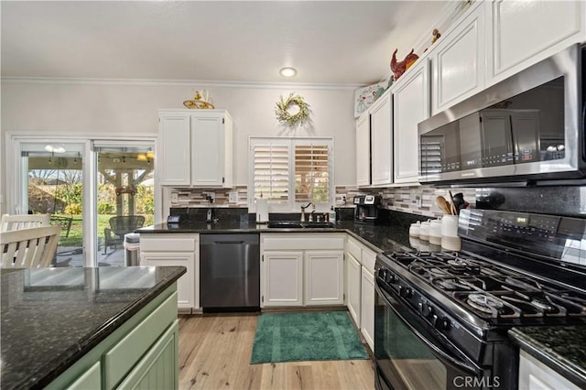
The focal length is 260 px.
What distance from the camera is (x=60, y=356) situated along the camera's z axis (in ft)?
1.86

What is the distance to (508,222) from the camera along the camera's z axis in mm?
1234

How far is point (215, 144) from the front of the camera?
288 centimetres

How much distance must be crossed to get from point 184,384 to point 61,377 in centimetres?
143

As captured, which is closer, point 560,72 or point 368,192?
point 560,72

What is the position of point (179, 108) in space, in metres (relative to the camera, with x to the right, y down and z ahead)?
(-1.40, -1.07, 3.21)

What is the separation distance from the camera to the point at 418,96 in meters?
1.79

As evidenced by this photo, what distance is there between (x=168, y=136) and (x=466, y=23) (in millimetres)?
2732

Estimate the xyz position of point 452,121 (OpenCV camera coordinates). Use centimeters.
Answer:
(83, -38, 135)

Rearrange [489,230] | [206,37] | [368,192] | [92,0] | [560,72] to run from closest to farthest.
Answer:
[560,72]
[489,230]
[92,0]
[206,37]
[368,192]

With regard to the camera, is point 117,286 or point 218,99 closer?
point 117,286

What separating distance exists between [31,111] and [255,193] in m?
2.87

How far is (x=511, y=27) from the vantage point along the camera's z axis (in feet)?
3.53

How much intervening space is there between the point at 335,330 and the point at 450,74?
2.14m

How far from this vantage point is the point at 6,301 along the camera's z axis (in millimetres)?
838

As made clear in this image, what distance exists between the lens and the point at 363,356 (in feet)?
6.50

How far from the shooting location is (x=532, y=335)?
667 millimetres

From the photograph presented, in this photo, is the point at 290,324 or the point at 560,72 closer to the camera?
the point at 560,72

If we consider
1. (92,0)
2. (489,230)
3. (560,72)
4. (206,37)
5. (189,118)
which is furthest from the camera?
(189,118)

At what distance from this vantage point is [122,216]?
10.7 feet

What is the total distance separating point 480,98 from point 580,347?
0.98m

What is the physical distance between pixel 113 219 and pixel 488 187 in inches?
150

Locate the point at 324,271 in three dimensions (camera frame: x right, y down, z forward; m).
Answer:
(0.32, 0.78, 2.65)
